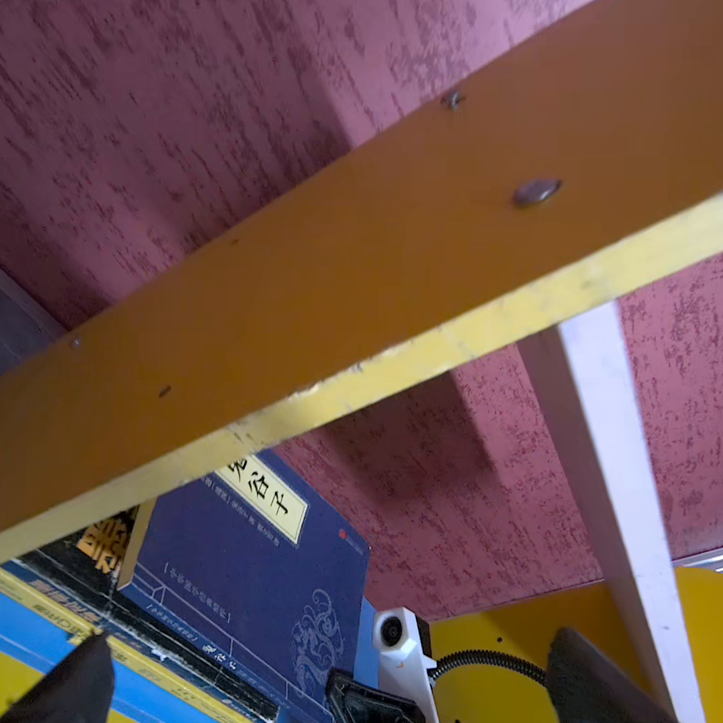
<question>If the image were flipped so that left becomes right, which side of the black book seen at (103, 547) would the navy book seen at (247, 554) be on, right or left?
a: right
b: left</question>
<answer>b: left</answer>
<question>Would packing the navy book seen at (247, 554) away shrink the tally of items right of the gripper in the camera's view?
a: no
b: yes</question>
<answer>a: no</answer>
